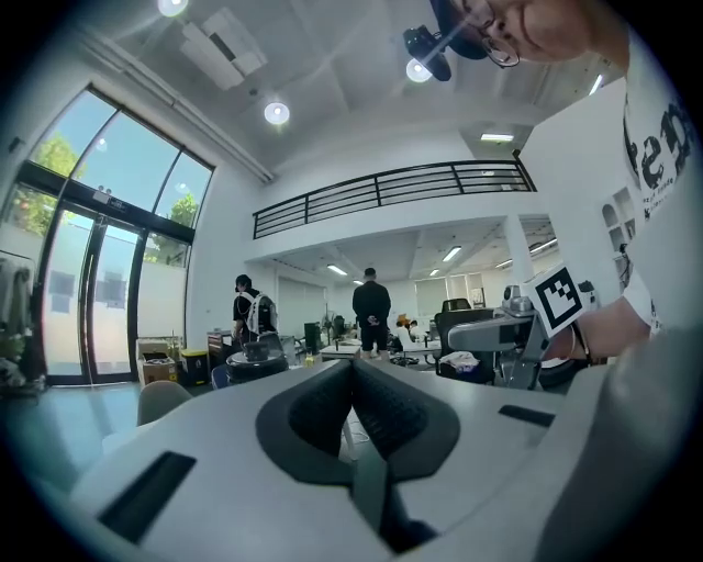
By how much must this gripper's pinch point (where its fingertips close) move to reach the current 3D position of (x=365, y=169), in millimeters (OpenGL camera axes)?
(310, 2847, -3553)

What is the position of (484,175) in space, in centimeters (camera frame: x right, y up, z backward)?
(299.3, 240.8, -276.0)

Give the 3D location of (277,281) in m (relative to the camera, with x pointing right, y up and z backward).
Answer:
(-2.625, -0.009, -5.494)

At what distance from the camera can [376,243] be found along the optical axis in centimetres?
452.7

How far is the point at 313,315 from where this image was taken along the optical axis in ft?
24.434

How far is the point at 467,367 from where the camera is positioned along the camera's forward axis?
5.569 ft

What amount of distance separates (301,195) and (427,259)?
466.0 cm

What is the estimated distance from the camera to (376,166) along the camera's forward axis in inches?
141.00

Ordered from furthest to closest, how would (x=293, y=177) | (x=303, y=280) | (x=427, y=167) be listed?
(x=303, y=280), (x=293, y=177), (x=427, y=167)

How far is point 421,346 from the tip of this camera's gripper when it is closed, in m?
3.489

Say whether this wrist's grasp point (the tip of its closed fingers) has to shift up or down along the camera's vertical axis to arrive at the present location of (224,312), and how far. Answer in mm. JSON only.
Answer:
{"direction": "down", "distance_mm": 733}

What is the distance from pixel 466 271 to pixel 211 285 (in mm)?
9923

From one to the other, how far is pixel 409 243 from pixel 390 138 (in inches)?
115.65

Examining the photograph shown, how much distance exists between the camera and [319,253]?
4830 millimetres

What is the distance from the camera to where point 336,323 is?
283.54 inches

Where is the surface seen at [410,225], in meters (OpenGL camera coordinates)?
(1.156, 1.119, -3.119)

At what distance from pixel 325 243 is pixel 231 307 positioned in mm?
3017

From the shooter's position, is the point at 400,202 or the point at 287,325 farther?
the point at 287,325

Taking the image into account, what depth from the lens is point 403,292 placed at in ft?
26.722

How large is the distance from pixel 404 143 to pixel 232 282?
5.794 metres

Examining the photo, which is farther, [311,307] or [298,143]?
[311,307]

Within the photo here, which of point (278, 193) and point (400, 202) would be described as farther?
point (278, 193)

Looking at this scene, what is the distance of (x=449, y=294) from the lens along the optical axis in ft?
24.849

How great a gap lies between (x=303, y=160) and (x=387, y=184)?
9.402ft

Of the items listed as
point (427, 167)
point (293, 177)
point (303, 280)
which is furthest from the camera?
point (303, 280)

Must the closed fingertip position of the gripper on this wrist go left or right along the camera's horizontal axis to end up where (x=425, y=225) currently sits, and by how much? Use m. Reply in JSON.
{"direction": "right", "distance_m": 1.465}

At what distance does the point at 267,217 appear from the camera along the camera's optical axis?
443.4 centimetres
